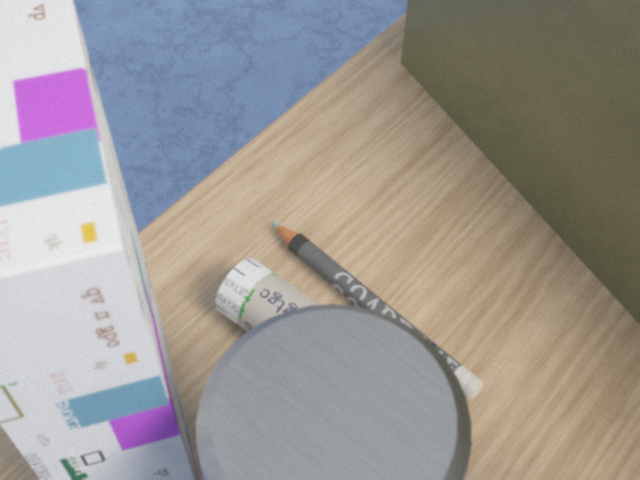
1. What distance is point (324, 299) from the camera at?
0.36 m
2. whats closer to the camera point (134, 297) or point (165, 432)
Point (134, 297)
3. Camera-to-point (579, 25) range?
0.31 m
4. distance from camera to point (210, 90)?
1.38 m
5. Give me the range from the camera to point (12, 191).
0.17 m
